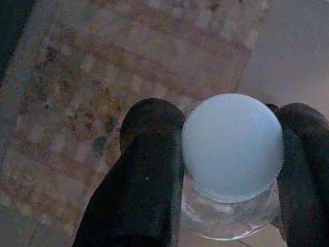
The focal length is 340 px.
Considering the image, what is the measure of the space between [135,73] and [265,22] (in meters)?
0.285

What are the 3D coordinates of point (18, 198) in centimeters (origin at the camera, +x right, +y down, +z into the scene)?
(-31.5, 16.2, 79.4)

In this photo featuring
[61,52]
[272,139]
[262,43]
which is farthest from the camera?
[61,52]

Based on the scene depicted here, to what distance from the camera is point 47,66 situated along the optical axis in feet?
2.440

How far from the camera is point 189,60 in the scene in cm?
68.5

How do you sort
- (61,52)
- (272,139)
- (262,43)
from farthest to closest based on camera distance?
(61,52)
(262,43)
(272,139)

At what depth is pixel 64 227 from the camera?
786mm

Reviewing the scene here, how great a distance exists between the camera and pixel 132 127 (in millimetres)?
97

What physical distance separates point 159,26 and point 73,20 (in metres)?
0.183

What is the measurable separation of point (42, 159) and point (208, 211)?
2.363 feet

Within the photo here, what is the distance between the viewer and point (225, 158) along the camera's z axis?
86 mm

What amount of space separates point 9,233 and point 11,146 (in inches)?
7.74

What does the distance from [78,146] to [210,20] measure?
38.6 cm

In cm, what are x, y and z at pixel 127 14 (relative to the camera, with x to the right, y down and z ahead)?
(-7.5, -22.5, 69.7)

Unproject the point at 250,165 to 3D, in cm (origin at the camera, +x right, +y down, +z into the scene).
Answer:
(2.2, 1.1, 8.6)

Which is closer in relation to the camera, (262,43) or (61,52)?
(262,43)

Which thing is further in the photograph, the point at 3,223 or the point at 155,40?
the point at 3,223

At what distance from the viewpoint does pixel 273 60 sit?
0.650 meters

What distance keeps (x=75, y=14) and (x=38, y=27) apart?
8.5 cm

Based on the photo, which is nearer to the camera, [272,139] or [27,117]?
[272,139]

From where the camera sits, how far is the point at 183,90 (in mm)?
695

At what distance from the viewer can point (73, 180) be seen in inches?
30.21

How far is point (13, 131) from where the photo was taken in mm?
773
